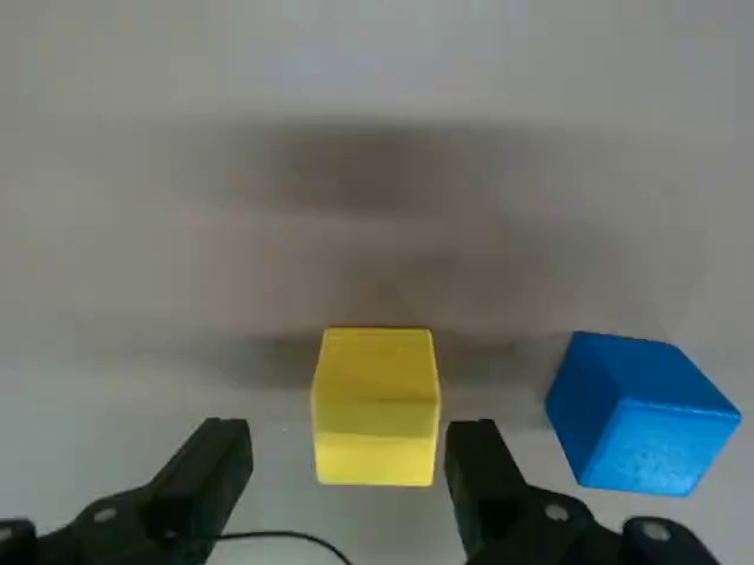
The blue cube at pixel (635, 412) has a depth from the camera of 17 cm.
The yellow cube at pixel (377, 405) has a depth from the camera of 17 cm.
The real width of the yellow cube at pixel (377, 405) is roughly 5 cm.
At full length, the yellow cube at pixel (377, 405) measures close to 7 cm.
